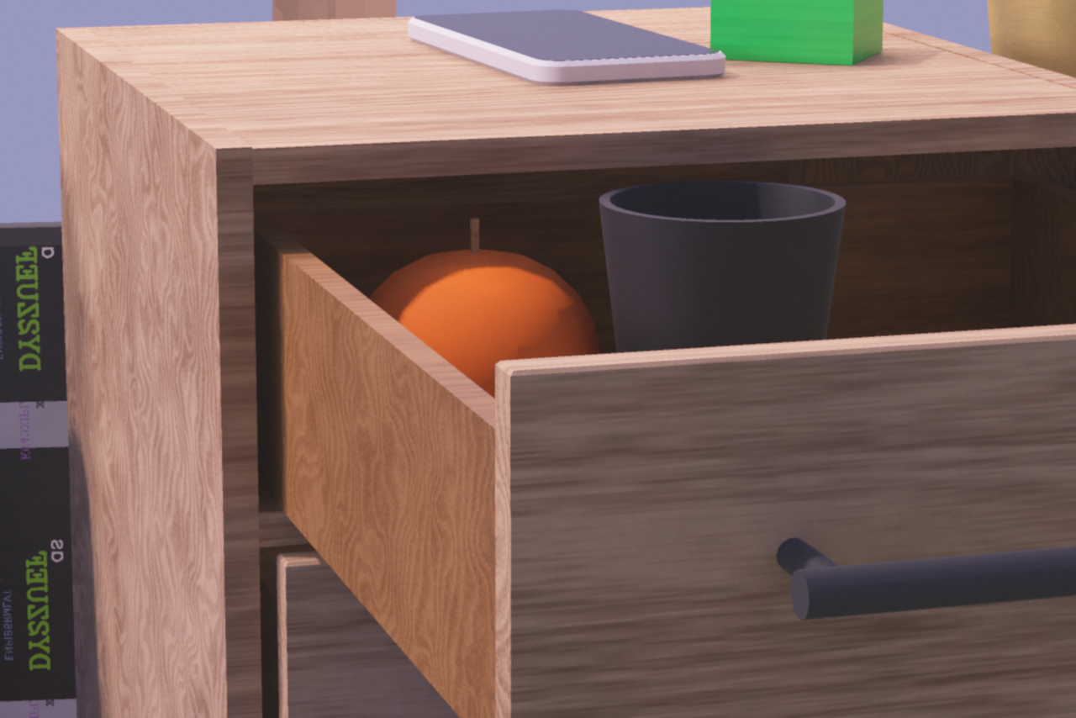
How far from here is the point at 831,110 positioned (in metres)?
1.007

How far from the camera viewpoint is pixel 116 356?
112.0 centimetres

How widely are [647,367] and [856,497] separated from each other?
0.196ft

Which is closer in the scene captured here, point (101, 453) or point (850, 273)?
point (850, 273)

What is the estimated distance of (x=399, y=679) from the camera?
965 millimetres

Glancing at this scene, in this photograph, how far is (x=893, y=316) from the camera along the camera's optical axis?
3.495 ft

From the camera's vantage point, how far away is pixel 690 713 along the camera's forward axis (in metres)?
0.737

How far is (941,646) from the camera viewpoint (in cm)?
75.2

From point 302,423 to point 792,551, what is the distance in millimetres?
232

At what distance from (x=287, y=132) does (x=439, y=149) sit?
0.047 meters

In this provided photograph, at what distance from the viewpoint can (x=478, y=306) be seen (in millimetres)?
939

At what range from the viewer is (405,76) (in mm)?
1083

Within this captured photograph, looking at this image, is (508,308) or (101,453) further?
(101,453)

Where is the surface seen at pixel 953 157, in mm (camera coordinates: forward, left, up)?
(1149, -146, 71)

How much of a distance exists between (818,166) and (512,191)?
11.9 cm

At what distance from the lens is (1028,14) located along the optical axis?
1237 millimetres

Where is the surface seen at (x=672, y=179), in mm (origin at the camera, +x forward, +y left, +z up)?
(1290, -53, 71)

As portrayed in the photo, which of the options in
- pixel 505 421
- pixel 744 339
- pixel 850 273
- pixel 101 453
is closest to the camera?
pixel 505 421

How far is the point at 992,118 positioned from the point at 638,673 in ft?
1.058

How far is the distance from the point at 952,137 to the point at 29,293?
1.788ft

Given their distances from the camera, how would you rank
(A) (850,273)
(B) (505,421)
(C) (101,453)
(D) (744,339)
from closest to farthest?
(B) (505,421), (D) (744,339), (A) (850,273), (C) (101,453)

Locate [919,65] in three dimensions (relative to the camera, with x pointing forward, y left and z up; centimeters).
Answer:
(111.3, -12.9, 10.0)
